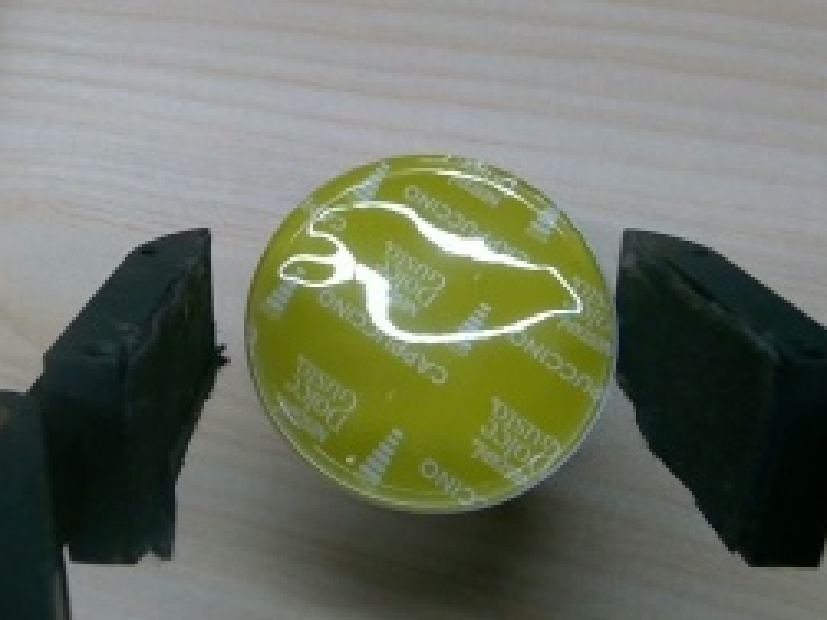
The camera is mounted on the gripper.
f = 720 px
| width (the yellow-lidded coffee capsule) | 4.4 cm |
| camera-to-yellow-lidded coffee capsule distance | 8.5 cm |
